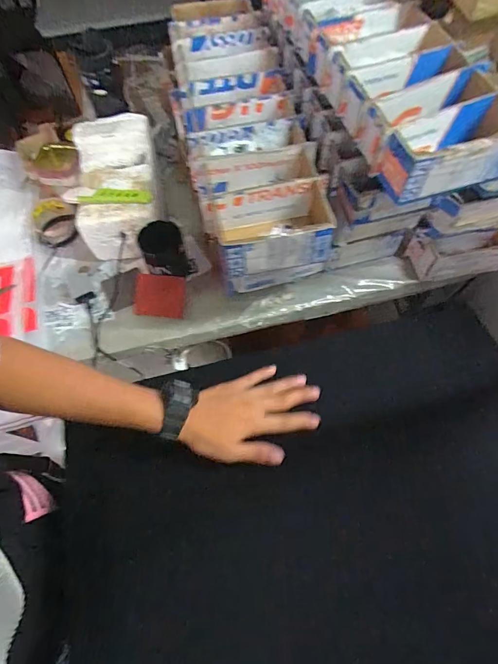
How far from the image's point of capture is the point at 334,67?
0.56m

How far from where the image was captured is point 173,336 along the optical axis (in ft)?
2.28

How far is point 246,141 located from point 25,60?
2.37m

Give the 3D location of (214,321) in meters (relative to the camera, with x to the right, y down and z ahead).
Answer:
(-0.063, -0.020, 0.704)

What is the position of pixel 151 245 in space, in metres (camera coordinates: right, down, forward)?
(-0.186, -0.166, 0.733)

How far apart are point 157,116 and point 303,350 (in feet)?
3.01

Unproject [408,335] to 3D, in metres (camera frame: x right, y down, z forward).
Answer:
(0.263, 0.005, 0.630)

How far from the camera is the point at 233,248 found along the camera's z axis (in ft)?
1.64

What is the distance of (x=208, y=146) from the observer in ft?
2.00

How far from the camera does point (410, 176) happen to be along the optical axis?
0.45 metres

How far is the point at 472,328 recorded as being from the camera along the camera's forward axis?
58.0 centimetres

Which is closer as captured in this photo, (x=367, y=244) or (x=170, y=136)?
(x=367, y=244)

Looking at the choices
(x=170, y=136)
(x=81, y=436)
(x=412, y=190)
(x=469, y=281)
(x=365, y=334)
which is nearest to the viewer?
(x=412, y=190)

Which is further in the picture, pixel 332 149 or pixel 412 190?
pixel 332 149

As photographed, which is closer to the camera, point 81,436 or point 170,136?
point 81,436

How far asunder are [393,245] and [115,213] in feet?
1.71

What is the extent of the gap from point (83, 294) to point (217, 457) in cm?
44.3

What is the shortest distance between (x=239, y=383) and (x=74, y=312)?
0.41 metres

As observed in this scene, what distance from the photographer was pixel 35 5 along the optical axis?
2.02 meters

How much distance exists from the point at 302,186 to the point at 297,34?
0.959ft

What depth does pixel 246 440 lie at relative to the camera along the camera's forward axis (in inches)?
17.89

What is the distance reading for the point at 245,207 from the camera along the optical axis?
22.04 inches

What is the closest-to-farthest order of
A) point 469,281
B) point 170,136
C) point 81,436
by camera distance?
point 81,436 → point 469,281 → point 170,136
